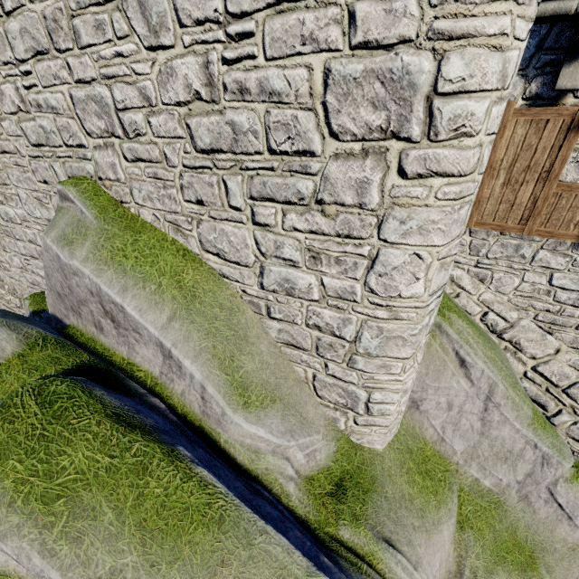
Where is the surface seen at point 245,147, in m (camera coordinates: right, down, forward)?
(-0.45, -1.45, 2.97)

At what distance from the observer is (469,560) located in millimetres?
4754

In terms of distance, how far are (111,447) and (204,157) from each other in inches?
118

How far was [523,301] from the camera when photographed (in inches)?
247

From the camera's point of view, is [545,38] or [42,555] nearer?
[42,555]

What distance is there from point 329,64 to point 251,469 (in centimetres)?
455

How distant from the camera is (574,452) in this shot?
276 inches

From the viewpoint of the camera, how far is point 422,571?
4.14m

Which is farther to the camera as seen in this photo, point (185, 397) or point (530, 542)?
point (530, 542)

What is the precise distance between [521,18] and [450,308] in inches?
161

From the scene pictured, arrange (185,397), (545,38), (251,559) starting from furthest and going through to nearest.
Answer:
(545,38) → (185,397) → (251,559)

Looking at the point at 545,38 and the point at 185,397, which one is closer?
the point at 185,397

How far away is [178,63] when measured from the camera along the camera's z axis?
9.33ft

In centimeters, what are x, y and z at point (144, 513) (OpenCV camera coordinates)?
(-122, 188, 243)

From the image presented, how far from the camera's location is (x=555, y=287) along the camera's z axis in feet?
19.3

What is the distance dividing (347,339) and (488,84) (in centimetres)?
271

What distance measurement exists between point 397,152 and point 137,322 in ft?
11.8

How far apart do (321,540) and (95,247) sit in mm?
4916

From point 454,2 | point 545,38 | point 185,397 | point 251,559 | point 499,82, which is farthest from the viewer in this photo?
point 545,38

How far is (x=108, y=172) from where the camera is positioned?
13.6 ft

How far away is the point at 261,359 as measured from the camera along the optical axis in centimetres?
414

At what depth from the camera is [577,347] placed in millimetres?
6250

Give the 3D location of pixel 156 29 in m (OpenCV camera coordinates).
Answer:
(-1.28, -2.49, 2.78)
